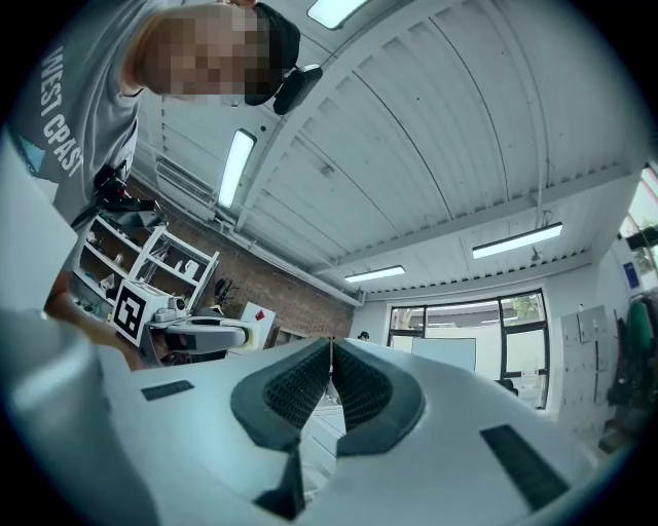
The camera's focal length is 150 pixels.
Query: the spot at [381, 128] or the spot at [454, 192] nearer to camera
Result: The spot at [381, 128].
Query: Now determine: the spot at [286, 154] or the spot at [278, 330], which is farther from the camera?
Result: The spot at [278, 330].
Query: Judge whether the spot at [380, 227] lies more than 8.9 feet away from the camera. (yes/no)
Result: No.
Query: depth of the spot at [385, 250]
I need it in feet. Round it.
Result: Approx. 8 feet.
